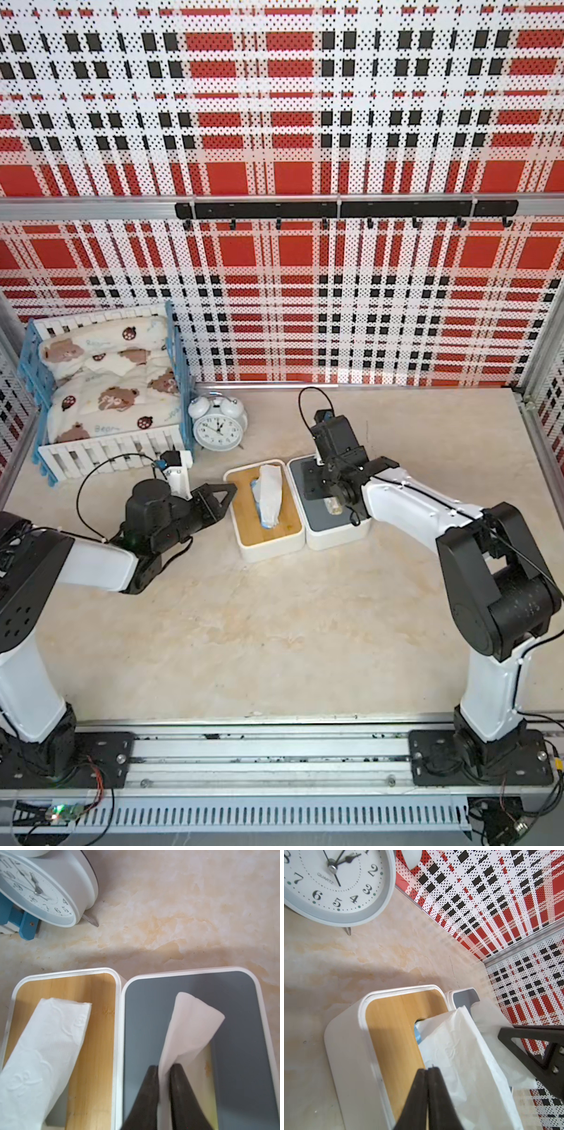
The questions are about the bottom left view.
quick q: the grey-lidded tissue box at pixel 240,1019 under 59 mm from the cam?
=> No.
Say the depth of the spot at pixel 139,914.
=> Around 242 mm.
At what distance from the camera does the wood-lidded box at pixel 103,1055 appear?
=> Around 144 mm.
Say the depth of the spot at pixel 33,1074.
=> Around 114 mm.
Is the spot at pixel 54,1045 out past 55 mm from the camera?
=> Yes.
